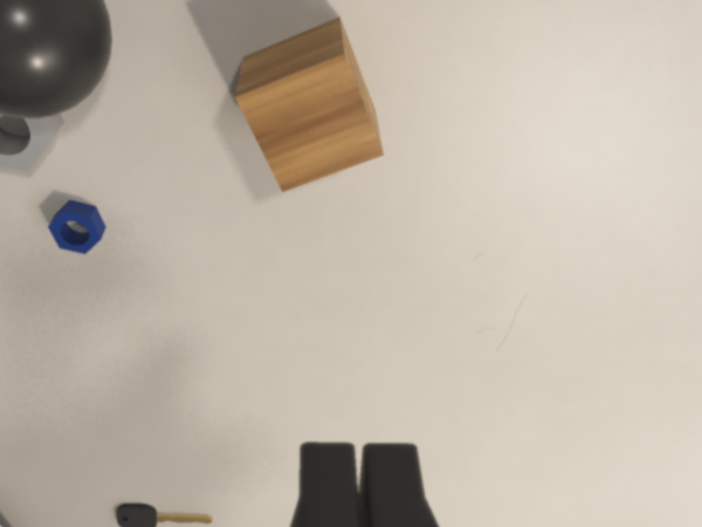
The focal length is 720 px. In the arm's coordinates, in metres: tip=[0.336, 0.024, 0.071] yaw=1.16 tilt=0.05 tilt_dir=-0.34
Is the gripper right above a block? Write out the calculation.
Block: at (309, 105)
Spot straight below the gripper: (329, 85)
Error right in the image ≈ -0.007 m
Error up in the image ≈ -0.007 m
Image right, in the arm's axes = (cos(yaw), sin(yaw)) = (cos(1.16), sin(1.16)) = (0.399, 0.917)
Image up, in the arm's axes = (-sin(yaw), cos(yaw)) = (-0.917, 0.399)
Move = error right * image right + error up * image up = -0.007 * (0.399, 0.917) + (-0.007) * (-0.917, 0.399) = (0.004, -0.009) m
Target = tip + move = (0.336, 0.024) + (0.004, -0.009) = (0.340, 0.015) m
Length of the move = sqrt(0.004^2 + (-0.009)^2) = 0.010 m
Lined up (within 0.02 m)? 0.010 < 0.02, so yes
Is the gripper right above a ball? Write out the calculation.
Ball: at (21, 52)
Spot straight below the gripper: (329, 85)
Error right in the image ≈ -0.092 m
Error up in the image ≈ 0.014 m
Image right, in the arm's axes = (cos(yaw), sin(yaw)) = (cos(1.16), sin(1.16)) = (0.399, 0.917)
Image up, in the arm's axes = (-sin(yaw), cos(yaw)) = (-0.917, 0.399)
Move = error right * image right + error up * image up = -0.092 * (0.399, 0.917) + 0.014 * (-0.917, 0.399) = (-0.050, -0.079) m
Target = tip + move = (0.336, 0.024) + (-0.050, -0.079) = (0.286, -0.055) m
Length of the move = sqrt((-0.050)^2 + (-0.079)^2) = 0.093 m
Lined up (within 0.02 m)? 0.093 >= 0.02, so no
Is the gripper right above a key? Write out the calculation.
Key: at (150, 517)
Spot straight below the gripper: (329, 85)
Error right in the image ≈ -0.097 m
Error up in the image ≈ -0.288 m
Image right, in the arm's axes = (cos(yaw), sin(yaw)) = (cos(1.16), sin(1.16)) = (0.399, 0.917)
Image up, in the arm's axes = (-sin(yaw), cos(yaw)) = (-0.917, 0.399)
Move = error right * image right + error up * image up = -0.097 * (0.399, 0.917) + (-0.288) * (-0.917, 0.399) = (0.225, -0.204) m
Target = tip + move = (0.336, 0.024) + (0.225, -0.204) = (0.561, -0.180) m
Length of the move = sqrt(0.225^2 + (-0.204)^2) = 0.304 m
Lined up (within 0.02 m)? 0.304 >= 0.02, so no
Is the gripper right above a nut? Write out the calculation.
Nut: at (0, 141)
Spot straight below the gripper: (329, 85)
Error right in the image ≈ -0.127 m
Error up in the image ≈ -0.038 m
Image right, in the arm's axes = (cos(yaw), sin(yaw)) = (cos(1.16), sin(1.16)) = (0.399, 0.917)
Image up, in the arm's axes = (-sin(yaw), cos(yaw)) = (-0.917, 0.399)
Move = error right * image right + error up * image up = -0.127 * (0.399, 0.917) + (-0.038) * (-0.917, 0.399) = (-0.016, -0.132) m
Target = tip + move = (0.336, 0.024) + (-0.016, -0.132) = (0.320, -0.108) m
Length of the move = sqrt((-0.016)^2 + (-0.132)^2) = 0.133 m
Lined up (within 0.02 m)? 0.133 >= 0.02, so no
